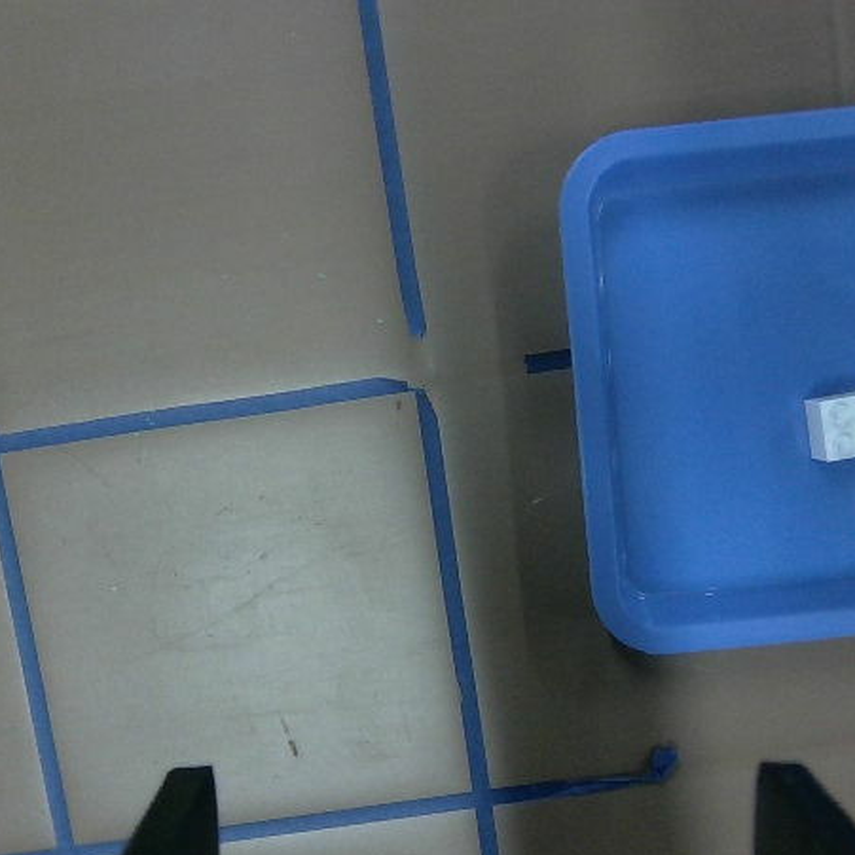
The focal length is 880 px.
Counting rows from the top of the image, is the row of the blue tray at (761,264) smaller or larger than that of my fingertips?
The row number is smaller for the blue tray at (761,264).
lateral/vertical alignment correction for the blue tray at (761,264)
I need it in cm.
Shift it 16.8 cm right and 12.8 cm up.
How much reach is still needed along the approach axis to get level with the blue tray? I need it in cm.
Something like 32.1 cm.
